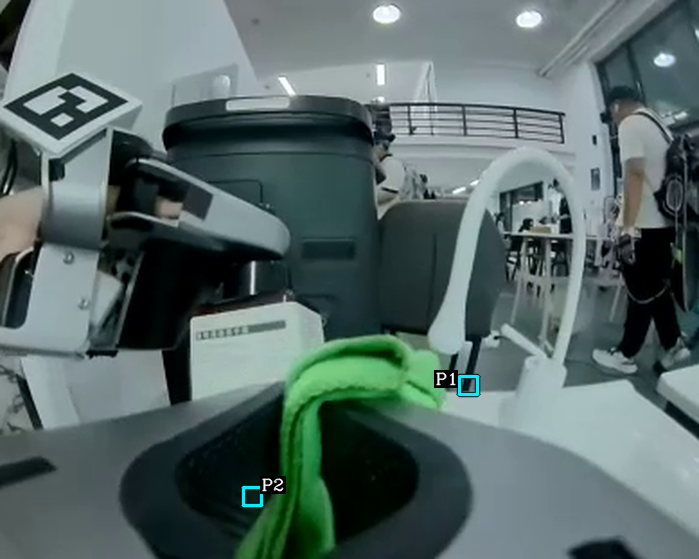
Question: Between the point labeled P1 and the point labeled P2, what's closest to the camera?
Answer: point labeled P2

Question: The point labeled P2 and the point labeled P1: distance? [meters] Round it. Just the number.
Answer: 1.01

